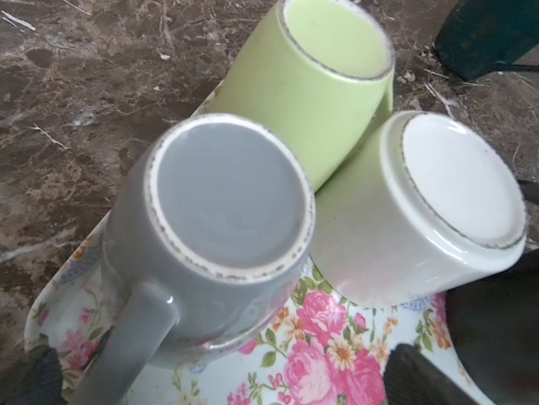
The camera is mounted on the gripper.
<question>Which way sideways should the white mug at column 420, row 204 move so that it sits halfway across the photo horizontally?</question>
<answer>left</answer>
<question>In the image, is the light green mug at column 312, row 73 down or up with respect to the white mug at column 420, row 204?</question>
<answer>up</answer>
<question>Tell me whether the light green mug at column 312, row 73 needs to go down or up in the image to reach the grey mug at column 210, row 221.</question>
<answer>down</answer>
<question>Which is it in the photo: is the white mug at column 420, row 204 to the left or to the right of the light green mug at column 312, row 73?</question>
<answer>right</answer>
